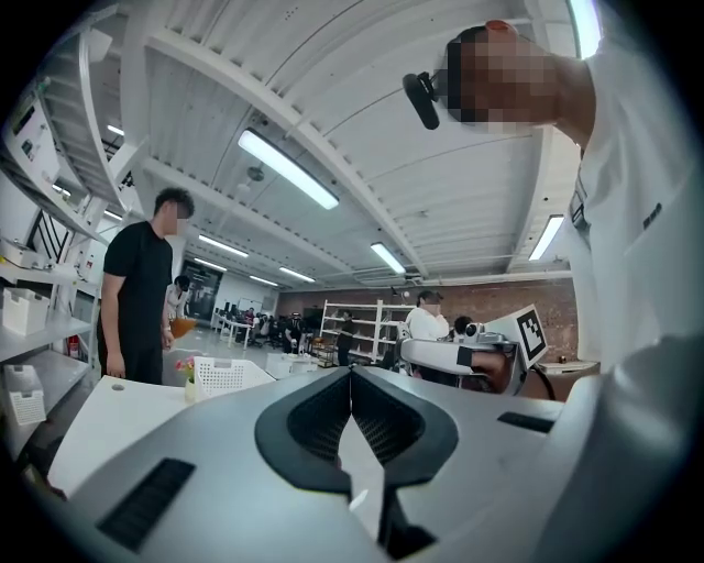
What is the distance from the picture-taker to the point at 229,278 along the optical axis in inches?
188.90

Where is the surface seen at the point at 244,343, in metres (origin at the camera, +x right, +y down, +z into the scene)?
(-3.569, 2.016, 4.840)

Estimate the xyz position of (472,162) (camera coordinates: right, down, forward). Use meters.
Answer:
(1.309, -1.317, 1.319)

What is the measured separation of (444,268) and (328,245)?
2.98 metres

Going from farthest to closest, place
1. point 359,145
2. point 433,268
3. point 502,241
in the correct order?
1. point 433,268
2. point 502,241
3. point 359,145

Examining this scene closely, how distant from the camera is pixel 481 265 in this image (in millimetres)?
3401

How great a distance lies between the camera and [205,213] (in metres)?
2.71

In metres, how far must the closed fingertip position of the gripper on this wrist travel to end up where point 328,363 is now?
4.85

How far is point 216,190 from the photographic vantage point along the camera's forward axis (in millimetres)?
2111

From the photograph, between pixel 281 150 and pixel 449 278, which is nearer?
pixel 281 150

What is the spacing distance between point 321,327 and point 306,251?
8.255 ft

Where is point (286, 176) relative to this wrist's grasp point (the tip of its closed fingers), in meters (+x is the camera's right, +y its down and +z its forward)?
(-0.673, -1.157, 1.362)

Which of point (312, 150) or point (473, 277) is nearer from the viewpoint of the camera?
point (312, 150)

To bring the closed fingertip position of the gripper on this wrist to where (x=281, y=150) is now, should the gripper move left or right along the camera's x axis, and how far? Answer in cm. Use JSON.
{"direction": "left", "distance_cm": 65.6}

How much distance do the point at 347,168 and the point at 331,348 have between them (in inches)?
178.53

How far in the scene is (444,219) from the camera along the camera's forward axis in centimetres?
230.0

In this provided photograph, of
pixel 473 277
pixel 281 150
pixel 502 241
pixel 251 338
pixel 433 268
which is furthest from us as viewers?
pixel 251 338

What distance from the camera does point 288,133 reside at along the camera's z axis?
1130 millimetres

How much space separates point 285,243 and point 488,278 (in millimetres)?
4842

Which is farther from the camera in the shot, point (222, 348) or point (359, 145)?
point (222, 348)

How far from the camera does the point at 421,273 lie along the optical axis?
3932mm

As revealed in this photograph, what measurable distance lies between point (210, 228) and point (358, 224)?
3.66 meters

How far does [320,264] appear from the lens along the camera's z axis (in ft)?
16.04

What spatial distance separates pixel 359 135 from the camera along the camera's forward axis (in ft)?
4.34

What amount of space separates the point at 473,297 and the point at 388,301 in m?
2.18

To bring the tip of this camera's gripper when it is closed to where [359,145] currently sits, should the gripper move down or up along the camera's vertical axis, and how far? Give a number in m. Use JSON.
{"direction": "up", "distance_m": 1.489}

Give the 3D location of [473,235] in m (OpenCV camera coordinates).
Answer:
(2.173, -0.853, 2.510)
